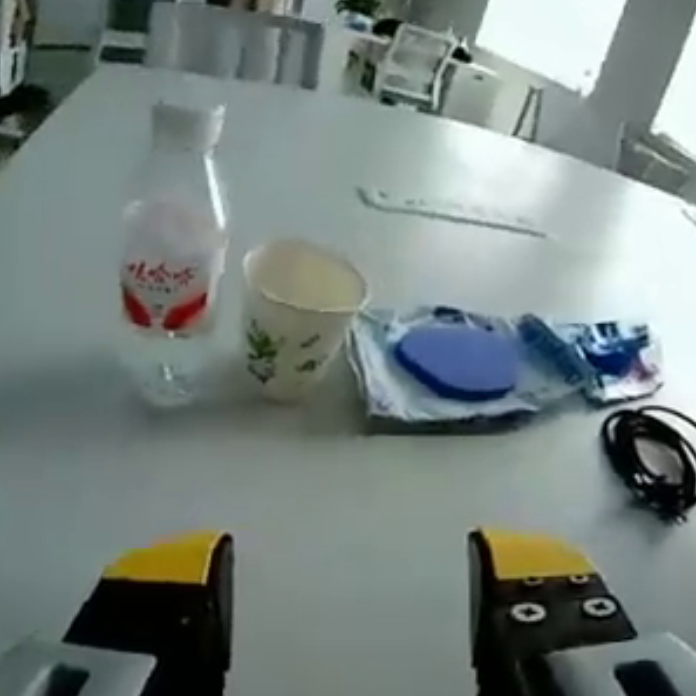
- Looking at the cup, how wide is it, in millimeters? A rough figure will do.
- Approx. 62 mm.
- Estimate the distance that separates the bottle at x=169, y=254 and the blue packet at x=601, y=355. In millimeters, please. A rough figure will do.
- Approx. 375 mm.
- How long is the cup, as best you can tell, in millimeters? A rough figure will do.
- Approx. 94 mm.
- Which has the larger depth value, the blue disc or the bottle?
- The blue disc.
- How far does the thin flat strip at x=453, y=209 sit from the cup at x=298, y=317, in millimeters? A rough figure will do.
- Approx. 453 mm.
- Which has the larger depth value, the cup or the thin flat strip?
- The thin flat strip.
